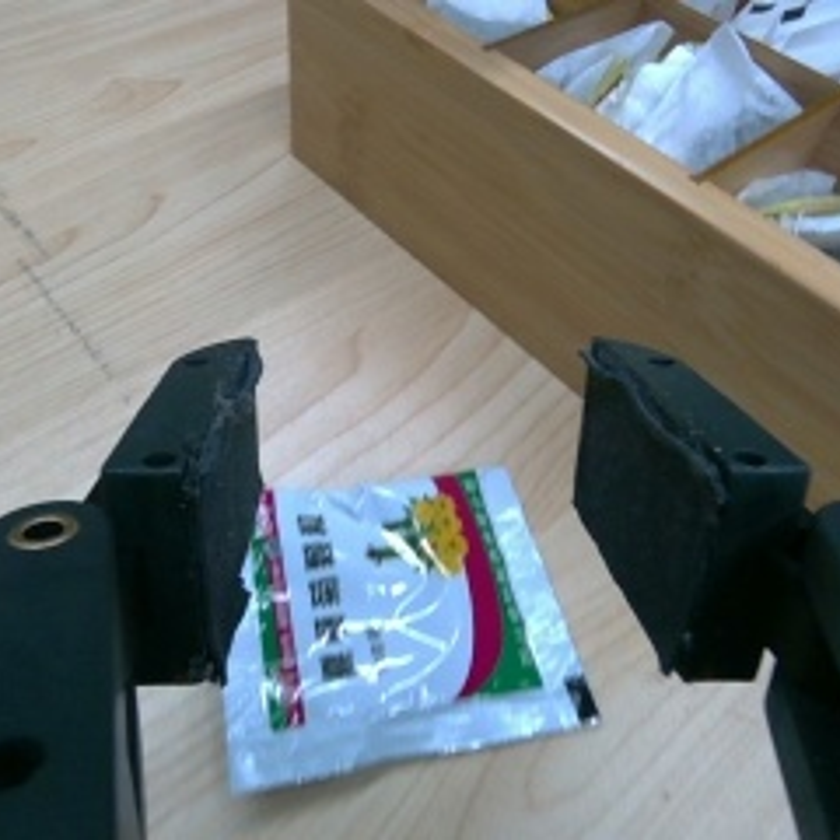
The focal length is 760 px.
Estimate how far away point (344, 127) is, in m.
0.258
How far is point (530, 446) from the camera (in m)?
0.218
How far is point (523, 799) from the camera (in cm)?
16.3
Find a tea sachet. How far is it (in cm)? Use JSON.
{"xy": [397, 624], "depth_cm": 17.5}
